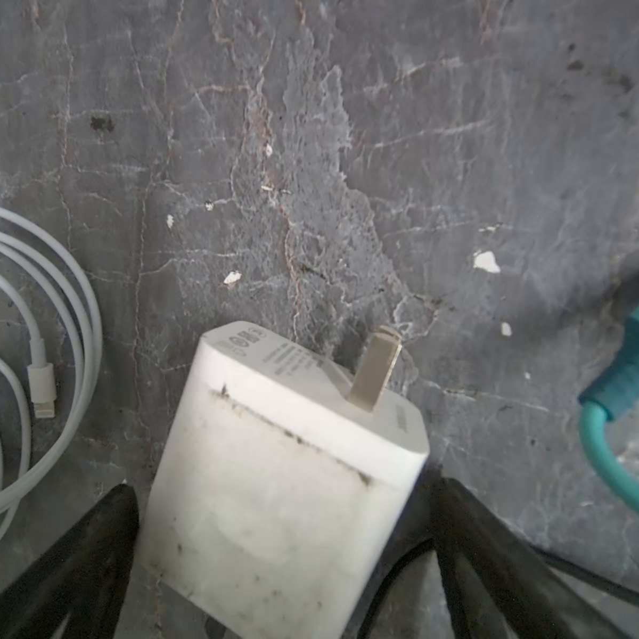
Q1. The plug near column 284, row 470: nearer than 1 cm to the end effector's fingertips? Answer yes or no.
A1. No

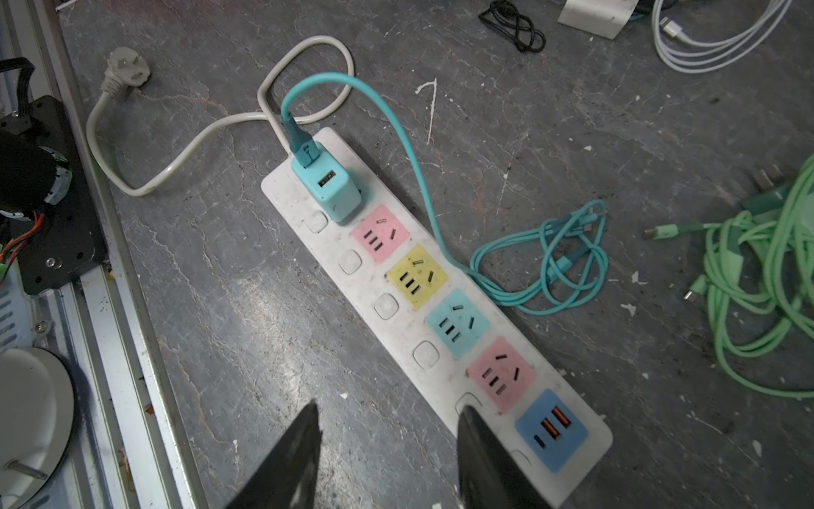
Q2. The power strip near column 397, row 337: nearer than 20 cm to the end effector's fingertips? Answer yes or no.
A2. Yes

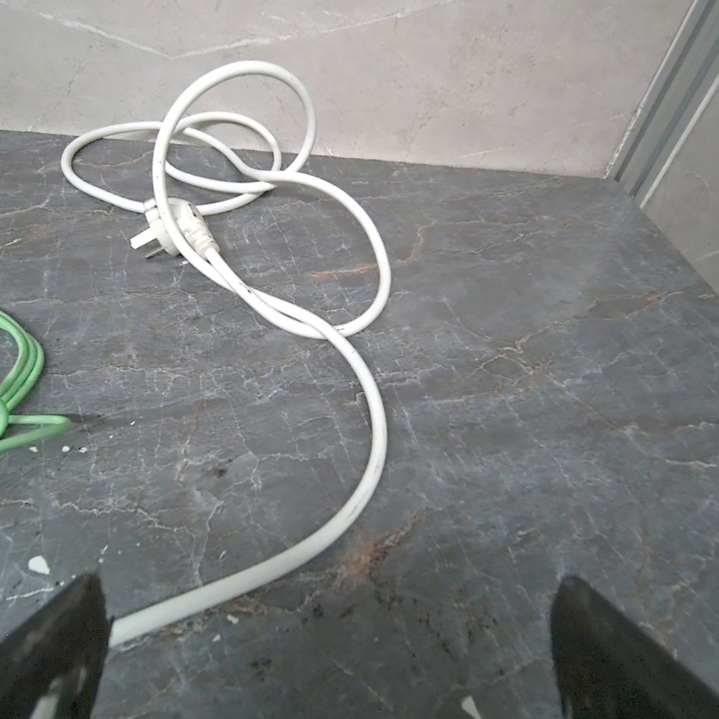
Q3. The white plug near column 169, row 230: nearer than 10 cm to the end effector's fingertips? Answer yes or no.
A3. No

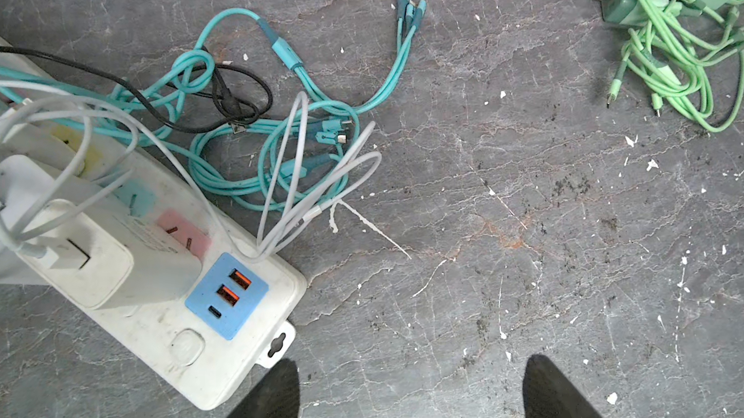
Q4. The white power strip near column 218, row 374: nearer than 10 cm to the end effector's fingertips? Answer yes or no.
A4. No

